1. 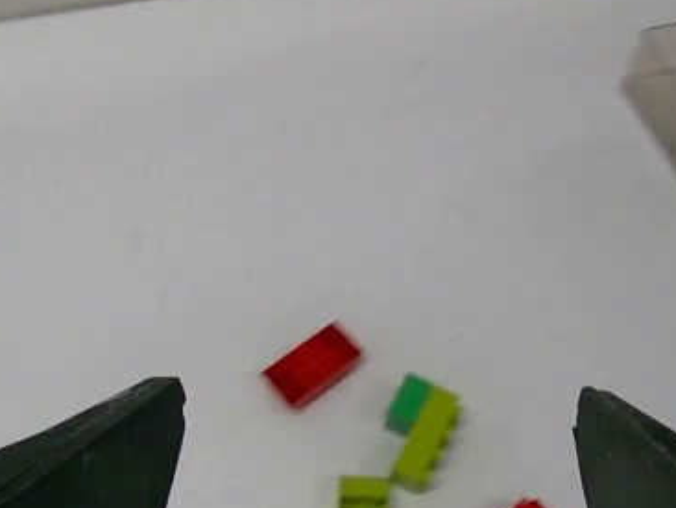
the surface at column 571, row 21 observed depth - 0.71m
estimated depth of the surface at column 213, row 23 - 0.70m
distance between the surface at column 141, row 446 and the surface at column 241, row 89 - 0.55m
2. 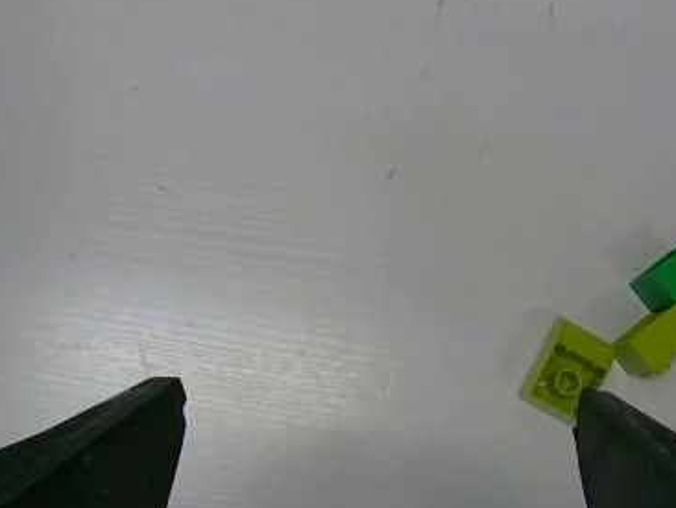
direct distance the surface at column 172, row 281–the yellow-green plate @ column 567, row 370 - 0.20m
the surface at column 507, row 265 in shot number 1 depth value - 0.55m
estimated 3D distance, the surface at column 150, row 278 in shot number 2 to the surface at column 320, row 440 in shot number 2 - 0.12m
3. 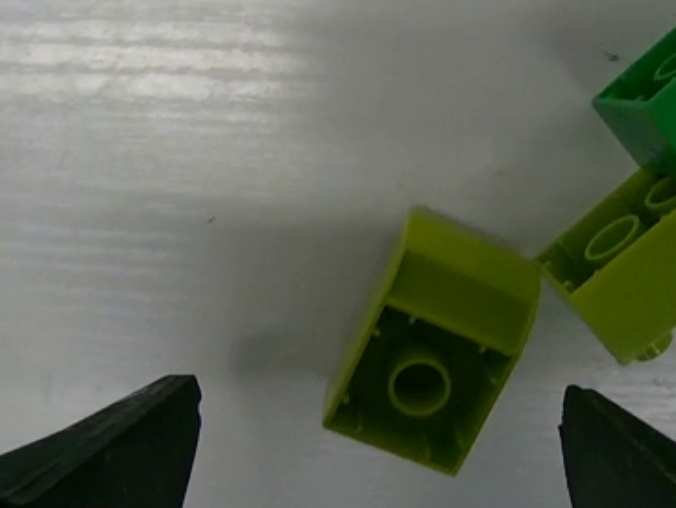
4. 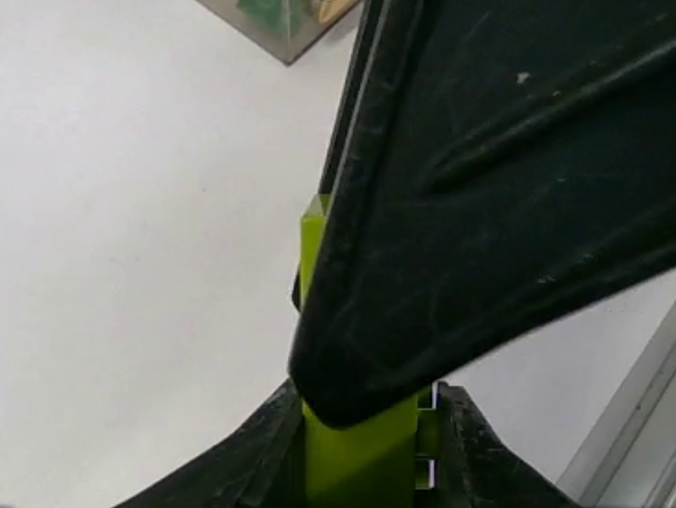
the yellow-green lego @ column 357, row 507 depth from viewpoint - 0.12m
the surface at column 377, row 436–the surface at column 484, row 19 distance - 0.07m
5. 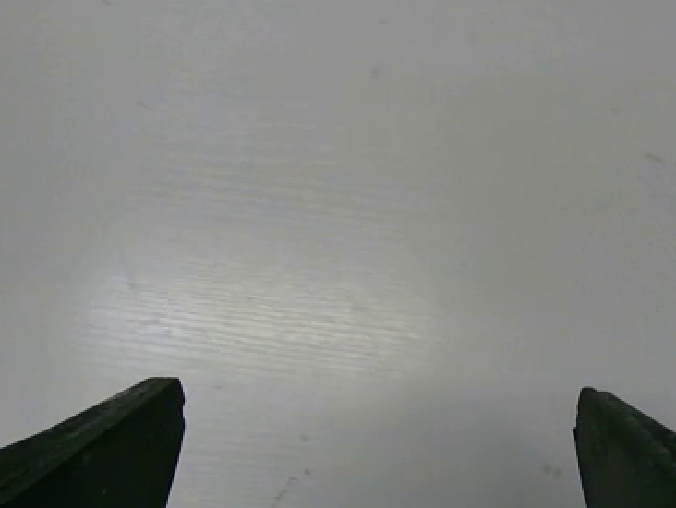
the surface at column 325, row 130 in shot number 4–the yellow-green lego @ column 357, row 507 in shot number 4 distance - 0.32m
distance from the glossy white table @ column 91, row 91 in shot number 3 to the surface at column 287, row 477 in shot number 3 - 0.10m
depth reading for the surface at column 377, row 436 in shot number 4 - 0.12m
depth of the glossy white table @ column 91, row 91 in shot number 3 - 0.16m
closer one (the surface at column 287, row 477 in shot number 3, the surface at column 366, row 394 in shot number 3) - The surface at column 366, row 394 in shot number 3
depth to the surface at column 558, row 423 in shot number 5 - 0.33m
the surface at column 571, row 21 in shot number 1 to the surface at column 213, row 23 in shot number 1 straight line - 0.34m
